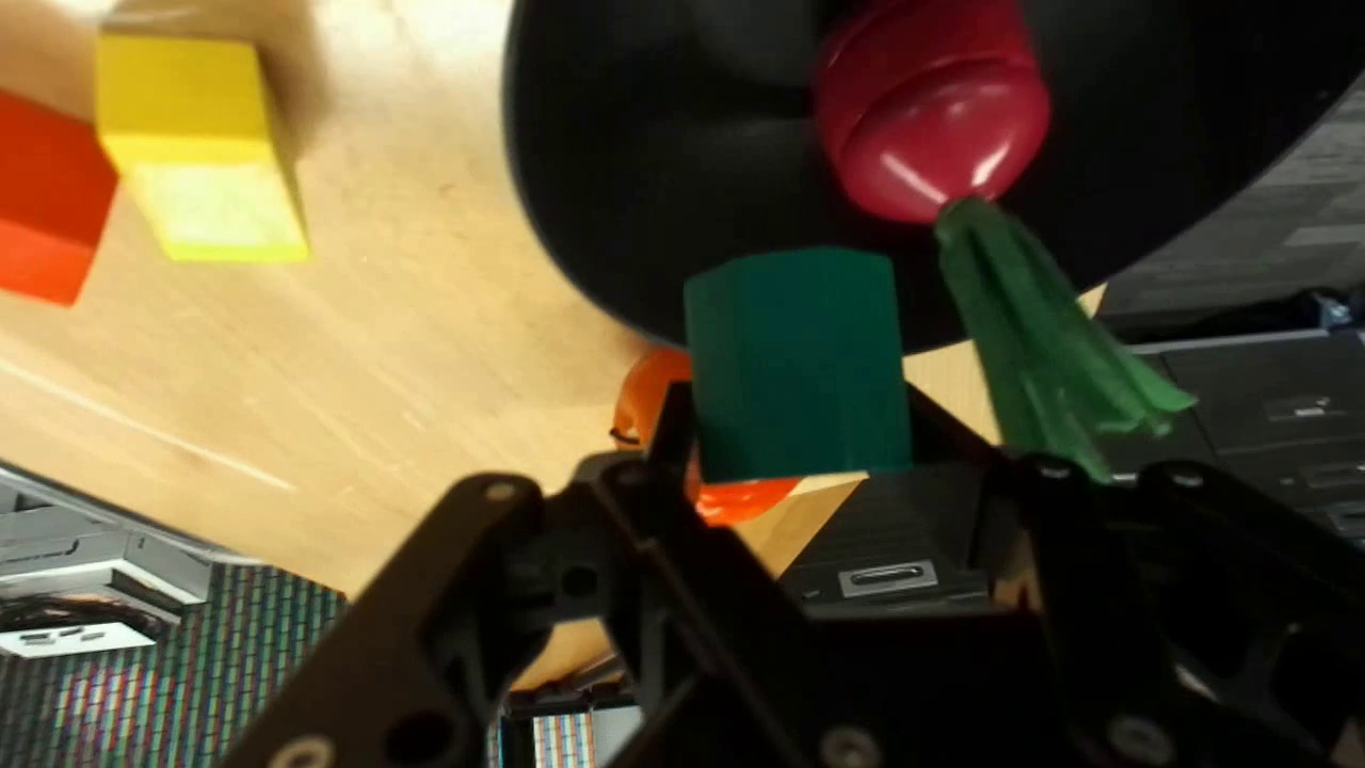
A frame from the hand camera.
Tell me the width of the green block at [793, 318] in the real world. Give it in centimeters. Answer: 3.9 cm.
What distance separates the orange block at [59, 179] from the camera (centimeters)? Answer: 20.8 cm.
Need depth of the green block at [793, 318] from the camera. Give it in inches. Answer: 5.6 in.
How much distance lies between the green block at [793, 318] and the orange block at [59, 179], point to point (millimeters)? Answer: 202 mm.
